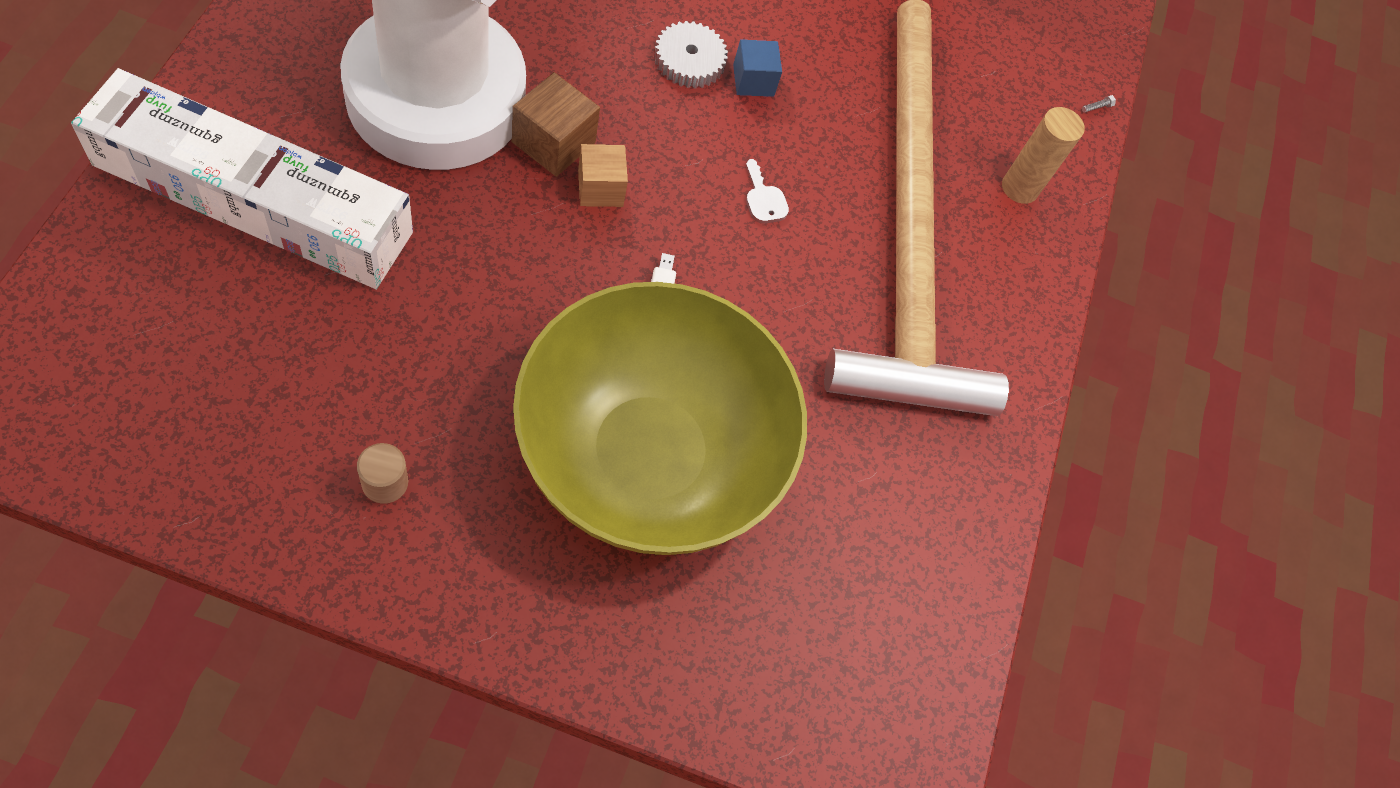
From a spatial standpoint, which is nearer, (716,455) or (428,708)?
(716,455)

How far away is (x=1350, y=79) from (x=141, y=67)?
2009 mm

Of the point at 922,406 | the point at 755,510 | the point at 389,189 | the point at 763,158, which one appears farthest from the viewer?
the point at 763,158

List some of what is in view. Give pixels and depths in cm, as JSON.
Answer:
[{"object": "block", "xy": [554, 123], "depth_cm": 73.6}, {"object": "cube", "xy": [757, 68], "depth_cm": 79.8}]

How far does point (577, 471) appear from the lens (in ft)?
2.207

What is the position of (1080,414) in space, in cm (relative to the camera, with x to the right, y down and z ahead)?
(55.2, 3.0, 169.8)

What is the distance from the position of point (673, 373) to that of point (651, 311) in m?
0.042

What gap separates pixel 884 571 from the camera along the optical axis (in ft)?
2.249

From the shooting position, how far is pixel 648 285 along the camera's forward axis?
2.216ft

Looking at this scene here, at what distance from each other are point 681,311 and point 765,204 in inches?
5.07

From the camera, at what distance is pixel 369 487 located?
2.079 feet

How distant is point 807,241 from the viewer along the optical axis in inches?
30.57

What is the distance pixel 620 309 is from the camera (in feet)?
2.245

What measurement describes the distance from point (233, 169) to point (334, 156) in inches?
3.08

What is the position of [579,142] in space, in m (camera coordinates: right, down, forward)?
(-0.078, -0.163, 0.759)

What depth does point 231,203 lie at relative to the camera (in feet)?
2.251

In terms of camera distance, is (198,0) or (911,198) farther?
(198,0)

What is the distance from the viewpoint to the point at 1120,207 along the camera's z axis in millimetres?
1876
